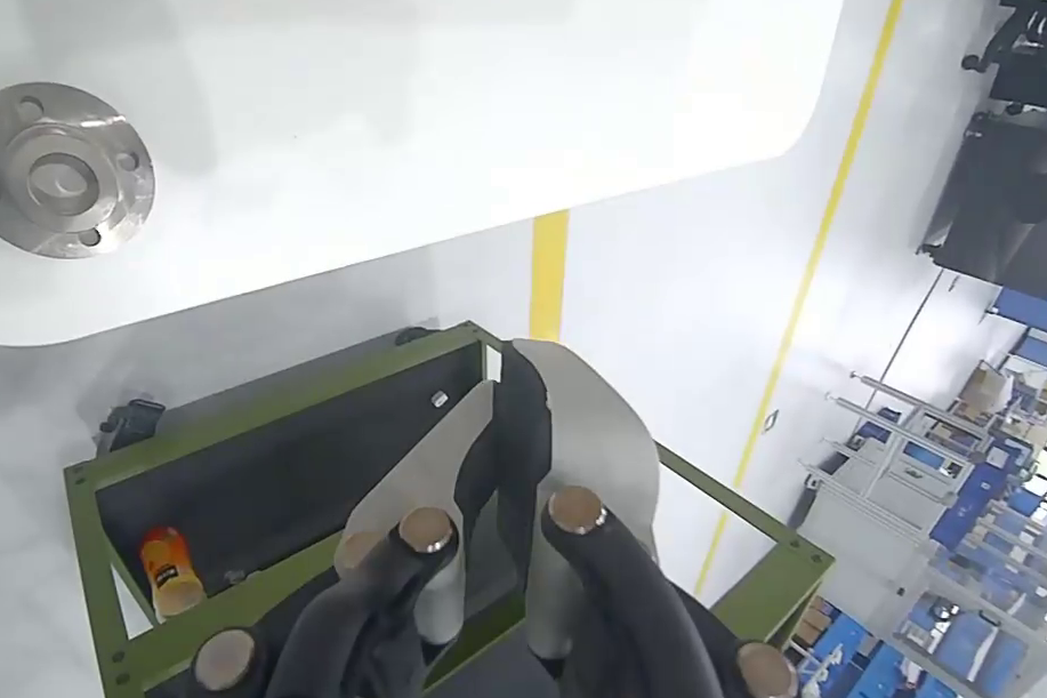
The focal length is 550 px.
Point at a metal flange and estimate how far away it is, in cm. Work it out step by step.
Pixel: (55, 170)
Opposite edges: (10, 244), (98, 99)
Size in pixels = √((98 - 10)² + (244 - 99)²) = 170 px
Real size ≈ 5.8 cm
Distance from the camera = focal length × real size / size in pixels = 550 × 5.8 / 170 = 18.8 cm
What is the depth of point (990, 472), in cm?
238.4
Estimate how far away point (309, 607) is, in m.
0.076
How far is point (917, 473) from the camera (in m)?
3.156
